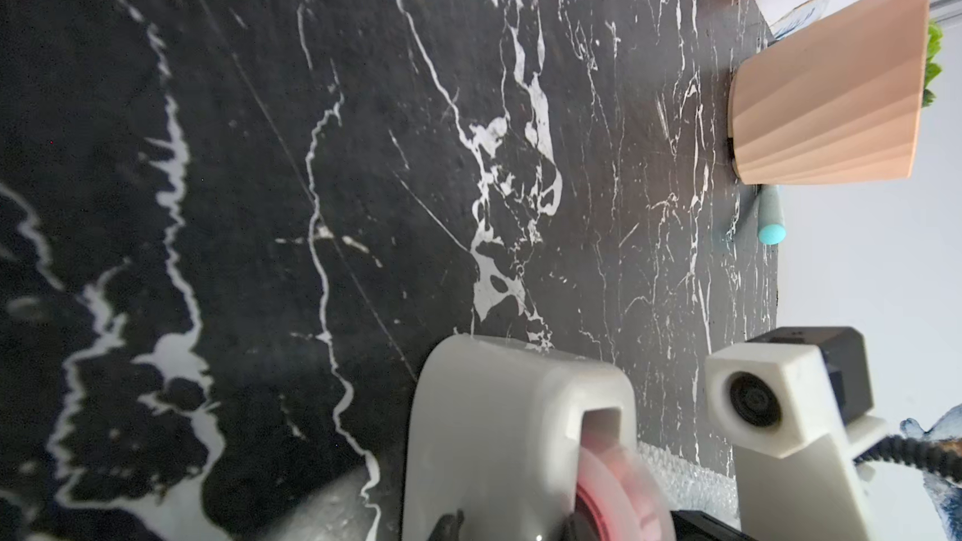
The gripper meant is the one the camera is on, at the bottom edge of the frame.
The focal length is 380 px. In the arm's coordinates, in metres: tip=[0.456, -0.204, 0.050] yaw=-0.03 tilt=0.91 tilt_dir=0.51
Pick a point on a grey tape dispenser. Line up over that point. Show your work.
Grey tape dispenser: pixel (511, 437)
Spot straight below the gripper: (512, 535)
Gap right in the image ≈ -0.004 m
Gap up in the image ≈ 0.025 m
Image right, in the arm's axes = (cos(yaw), sin(yaw)) = (cos(-0.03), sin(-0.03)) = (1.000, -0.030)
Image up, in the arm's axes = (-sin(yaw), cos(yaw)) = (0.030, 1.000)
Move = gap right * image right + gap up * image up = -0.004 * (1.000, -0.030) + 0.025 * (0.030, 1.000) = (-0.003, 0.025) m
Target = tip + move = (0.456, -0.204) + (-0.003, 0.025) = (0.453, -0.179) m
Distance to move = sqrt((-0.003)^2 + 0.025^2) = 0.025 m
Lined up already (within 0.02 m)? 0.025 >= 0.02, so no
